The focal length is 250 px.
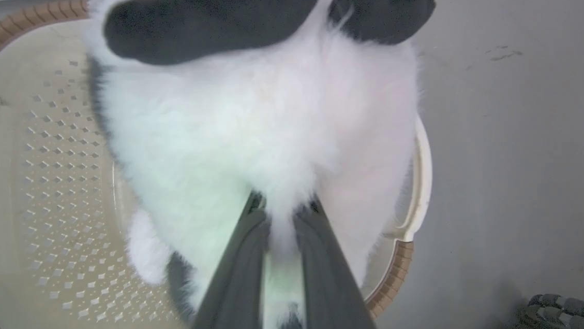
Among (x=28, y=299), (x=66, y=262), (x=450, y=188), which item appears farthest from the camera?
(x=450, y=188)

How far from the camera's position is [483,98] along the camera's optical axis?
412 mm

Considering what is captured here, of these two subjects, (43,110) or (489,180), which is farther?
(489,180)

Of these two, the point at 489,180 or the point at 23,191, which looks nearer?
the point at 23,191

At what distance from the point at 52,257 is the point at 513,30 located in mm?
716

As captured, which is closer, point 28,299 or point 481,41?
point 28,299

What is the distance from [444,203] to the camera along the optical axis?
1.258ft

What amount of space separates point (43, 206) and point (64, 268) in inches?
2.12

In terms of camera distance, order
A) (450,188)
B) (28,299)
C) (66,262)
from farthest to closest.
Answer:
(450,188)
(66,262)
(28,299)

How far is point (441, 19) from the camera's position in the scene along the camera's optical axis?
41.2 centimetres

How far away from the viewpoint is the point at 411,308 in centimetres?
36.0

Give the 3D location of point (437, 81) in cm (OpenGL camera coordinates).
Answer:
(23.2, 13.4, -40.1)

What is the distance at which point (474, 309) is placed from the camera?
37.5 centimetres

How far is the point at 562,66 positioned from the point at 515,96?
14.3cm

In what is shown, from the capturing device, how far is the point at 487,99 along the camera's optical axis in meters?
0.413

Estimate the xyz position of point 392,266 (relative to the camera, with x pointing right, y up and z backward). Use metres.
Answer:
(0.081, -0.083, -0.207)

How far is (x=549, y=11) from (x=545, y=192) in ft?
1.169

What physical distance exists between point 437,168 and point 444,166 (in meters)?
0.012

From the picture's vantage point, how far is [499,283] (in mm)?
384

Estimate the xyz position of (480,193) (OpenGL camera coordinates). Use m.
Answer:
(0.295, -0.046, -0.394)

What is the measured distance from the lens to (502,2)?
43.9 cm

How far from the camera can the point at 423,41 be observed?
40.3 centimetres

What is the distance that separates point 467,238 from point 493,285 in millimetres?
86
